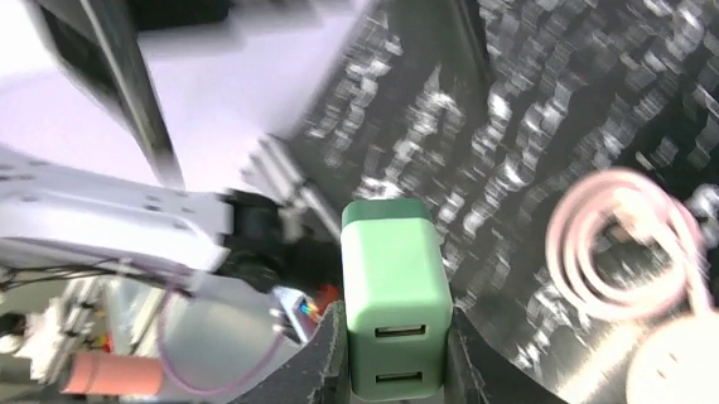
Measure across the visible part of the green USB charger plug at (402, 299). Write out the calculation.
True span: about 2.5 cm
Endpoints: (344, 304), (449, 295)
Span in the image = sqrt((449 - 344)^2 + (304 - 295)^2) = 105 px
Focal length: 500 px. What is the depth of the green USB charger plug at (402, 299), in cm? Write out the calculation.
Distance = focal length * true span / span in the image = 500 * 2.5 / 105 = 11.9 cm
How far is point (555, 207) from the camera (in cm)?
40.7
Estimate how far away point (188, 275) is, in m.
0.83
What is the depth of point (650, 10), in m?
0.39
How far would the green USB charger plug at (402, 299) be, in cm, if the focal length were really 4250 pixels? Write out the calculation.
Distance = focal length * true span / span in the image = 4250 * 2.5 / 105 = 101.2 cm
